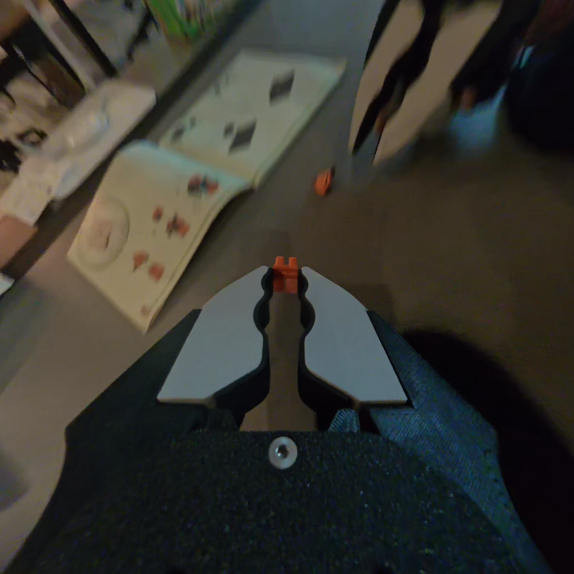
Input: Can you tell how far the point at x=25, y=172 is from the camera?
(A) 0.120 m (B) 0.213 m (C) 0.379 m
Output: (C)
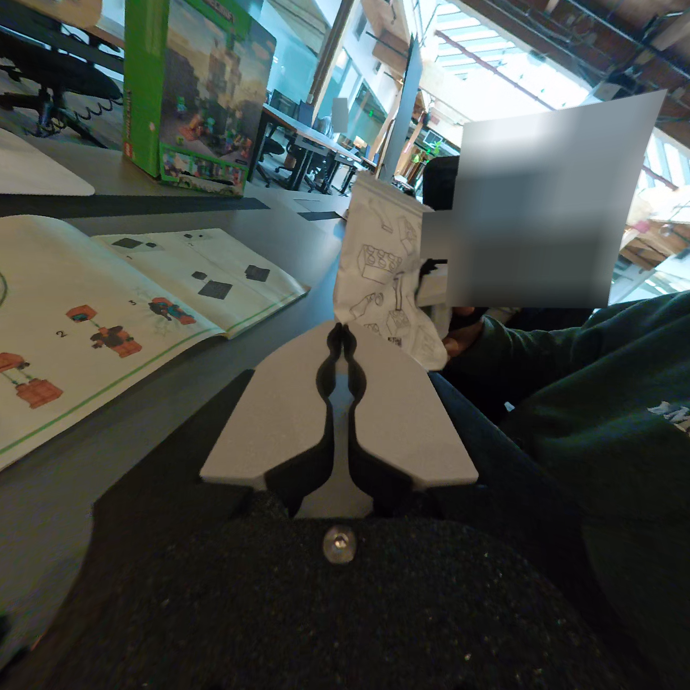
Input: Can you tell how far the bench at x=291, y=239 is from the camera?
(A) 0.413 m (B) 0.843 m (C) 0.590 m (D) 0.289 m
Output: (C)
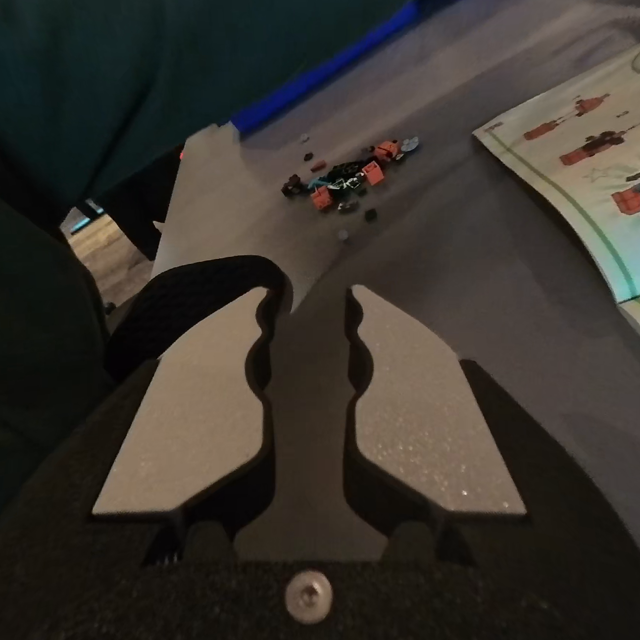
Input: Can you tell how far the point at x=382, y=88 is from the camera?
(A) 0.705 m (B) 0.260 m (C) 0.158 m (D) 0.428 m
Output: (D)
